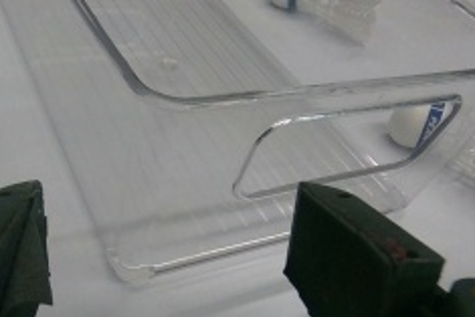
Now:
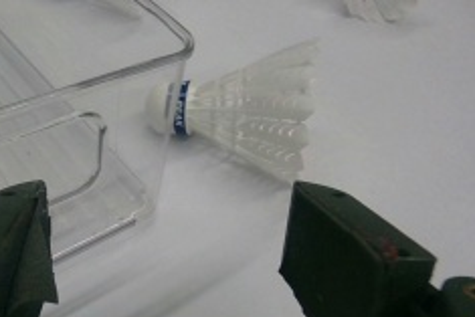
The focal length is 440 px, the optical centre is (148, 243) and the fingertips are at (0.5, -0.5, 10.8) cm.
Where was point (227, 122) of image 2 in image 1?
out of view
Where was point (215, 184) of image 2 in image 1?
[451, 197]
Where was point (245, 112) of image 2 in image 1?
out of view
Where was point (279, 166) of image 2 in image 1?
out of view
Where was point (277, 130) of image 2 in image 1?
out of view
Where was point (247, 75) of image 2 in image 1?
out of view
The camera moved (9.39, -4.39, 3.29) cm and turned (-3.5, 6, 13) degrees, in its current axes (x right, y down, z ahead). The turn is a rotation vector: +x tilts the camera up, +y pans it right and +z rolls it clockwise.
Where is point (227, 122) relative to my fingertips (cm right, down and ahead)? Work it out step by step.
Match in image 1: out of view, so can't triangulate
Depth ~ 20.0 cm
Right of the camera = (x - centre x) * depth / focal length = (227 - 148) * 20.0 / 440 = 3.6 cm
Down from the camera = (y - centre y) * depth / focal length = (122 - 243) * 20.0 / 440 = -5.5 cm
Offset = (right, down, depth) - fingertips = (3.6, -5.5, 20.0) - (0.5, -0.5, 10.8) = (3.1, -5.0, 9.2) cm
Between the fingers? no
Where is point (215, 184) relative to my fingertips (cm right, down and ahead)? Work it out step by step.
Match in image 1: (451, 197)
Lens distortion: small
Without the rotation = (451, 197) rotated by (3.5, -6, -13) degrees = (371, 115)
Parallax in x = 371 - 215 = 156 px
Pixels from centre = 371 - 148 = 223 px
Depth = (focal length * move right - pixels from centre * move ahead) / parallax = (440 * 9.39 - 223 * 3.29) / 156 = (4131.6 - 733.67) / 156 = 3397.93 / 156 = 21.8 cm
Right of the camera = (x - centre x) * depth / focal length = (215 - 148) * 21.8 / 440 = 3.3 cm
Down from the camera = (y - centre y) * depth / focal length = (184 - 243) * 21.8 / 440 = -2.9 cm
Offset = (right, down, depth) - fingertips = (3.3, -2.9, 21.8) - (0.5, -0.5, 10.8) = (2.8, -2.4, 11.0) cm
Between the fingers? no
